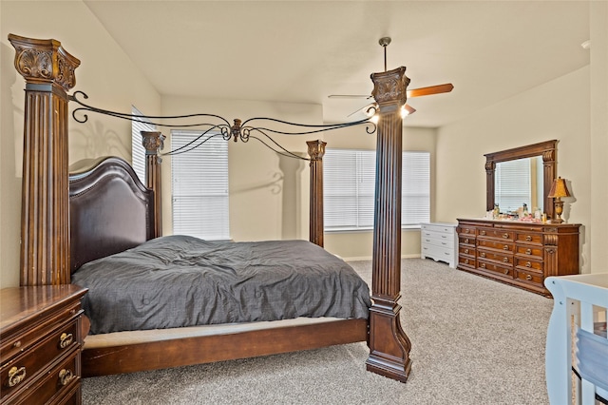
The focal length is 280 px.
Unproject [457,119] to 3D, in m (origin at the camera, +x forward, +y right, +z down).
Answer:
(5.53, 3.02, -1.63)

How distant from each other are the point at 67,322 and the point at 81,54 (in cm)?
212

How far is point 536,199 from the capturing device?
13.6 ft

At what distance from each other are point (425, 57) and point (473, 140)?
2796 millimetres

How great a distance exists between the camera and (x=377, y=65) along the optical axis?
3299 mm

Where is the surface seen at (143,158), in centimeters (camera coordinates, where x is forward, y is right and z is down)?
(366, -209, -58)

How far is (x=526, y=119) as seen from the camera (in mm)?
4227

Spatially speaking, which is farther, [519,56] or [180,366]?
[519,56]

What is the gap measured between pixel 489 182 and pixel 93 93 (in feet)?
18.5

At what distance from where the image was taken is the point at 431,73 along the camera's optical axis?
352cm

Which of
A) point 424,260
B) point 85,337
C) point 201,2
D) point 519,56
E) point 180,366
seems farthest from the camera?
point 424,260

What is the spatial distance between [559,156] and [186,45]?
4.87 m

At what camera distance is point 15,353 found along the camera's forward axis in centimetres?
98

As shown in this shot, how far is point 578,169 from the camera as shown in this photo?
11.7 feet

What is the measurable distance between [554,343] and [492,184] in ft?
14.9

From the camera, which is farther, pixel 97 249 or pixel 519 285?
pixel 519 285

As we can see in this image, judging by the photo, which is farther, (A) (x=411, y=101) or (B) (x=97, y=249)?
(A) (x=411, y=101)

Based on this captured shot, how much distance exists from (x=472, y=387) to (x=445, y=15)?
9.46 ft

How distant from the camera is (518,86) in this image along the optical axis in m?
3.97

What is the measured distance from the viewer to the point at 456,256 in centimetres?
509

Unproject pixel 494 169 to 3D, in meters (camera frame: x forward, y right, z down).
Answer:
(4.80, 3.25, -0.56)

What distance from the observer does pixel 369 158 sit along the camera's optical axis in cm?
589

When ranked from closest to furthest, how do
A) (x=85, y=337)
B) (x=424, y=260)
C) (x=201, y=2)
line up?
(x=85, y=337), (x=201, y=2), (x=424, y=260)
